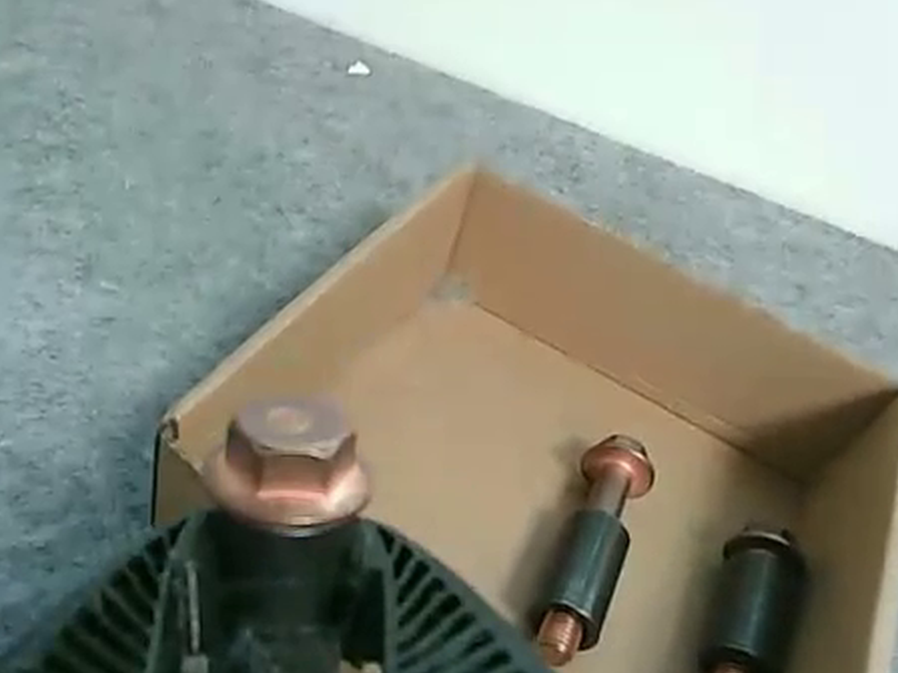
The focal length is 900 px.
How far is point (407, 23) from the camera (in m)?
0.46
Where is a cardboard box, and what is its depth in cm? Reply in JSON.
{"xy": [492, 335], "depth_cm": 32.0}
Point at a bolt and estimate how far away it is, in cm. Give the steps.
Position in the image: (285, 473)
Edges: (286, 399), (286, 529)
Apparent size = 529 - 399 = 130 px
Physical size ≈ 1.7 cm
Distance from the camera = focal length * physical size / apparent size = 900 * 1.7 / 130 = 11.8 cm
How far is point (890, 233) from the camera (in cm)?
43.3
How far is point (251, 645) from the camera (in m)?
0.12
